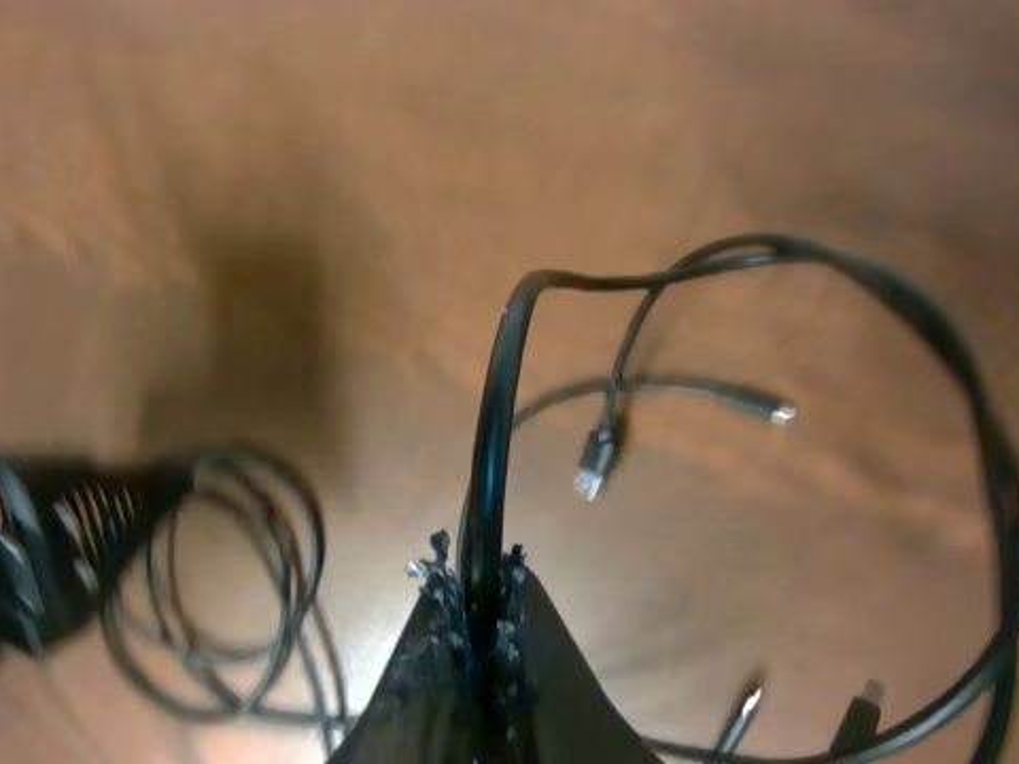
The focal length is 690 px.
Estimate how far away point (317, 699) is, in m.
0.342
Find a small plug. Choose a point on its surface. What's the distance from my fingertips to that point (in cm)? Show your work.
Where the fingertips would meet: at (463, 631), depth ≈ 9.5 cm
Small plug: at (601, 446), depth ≈ 31.9 cm
Forward = object depth - fingertip depth = 31.9 - 9.5 = 22.4 cm
Right of the fingertips ≈ 6.4 cm
Down from the fingertips ≈ -0.3 cm
Total distance = sqrt(forward^2 + right^2 + down^2) = sqrt(22.4^2 + 6.4^2 + (-0.3)^2) = 23.3 cm
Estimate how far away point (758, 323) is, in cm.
31.1
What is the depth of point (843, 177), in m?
0.311
